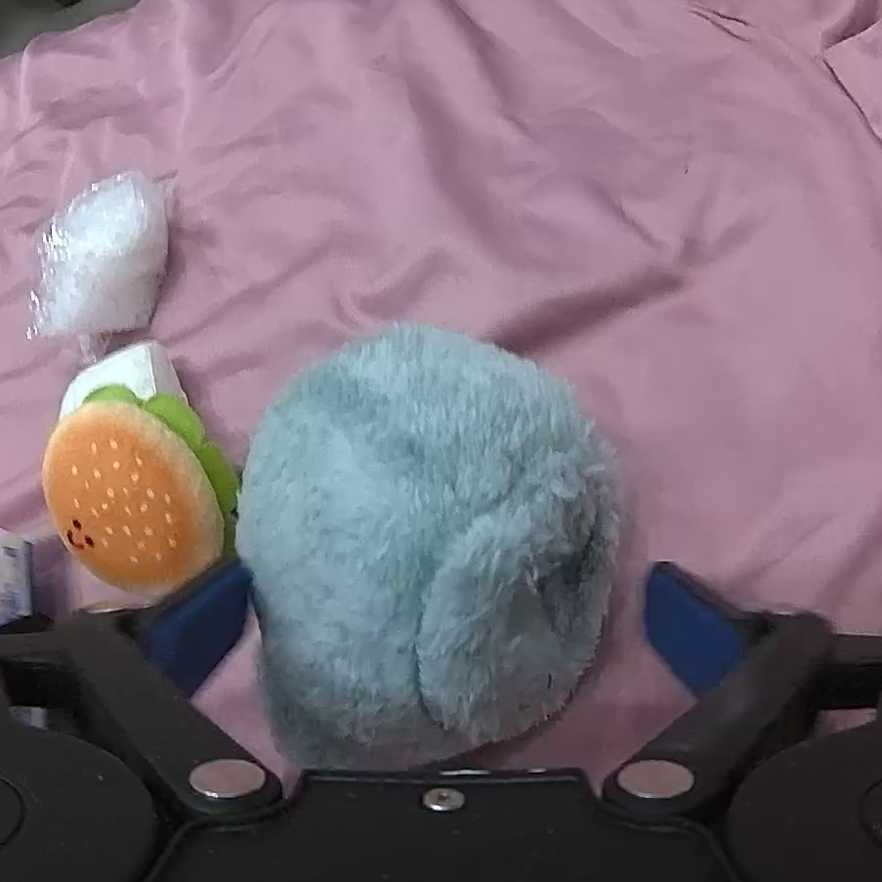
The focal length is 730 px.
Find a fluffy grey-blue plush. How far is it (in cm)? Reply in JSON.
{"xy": [431, 505], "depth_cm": 11.7}
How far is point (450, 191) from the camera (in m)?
0.232
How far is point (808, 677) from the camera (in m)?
0.073
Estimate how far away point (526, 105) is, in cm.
24.9
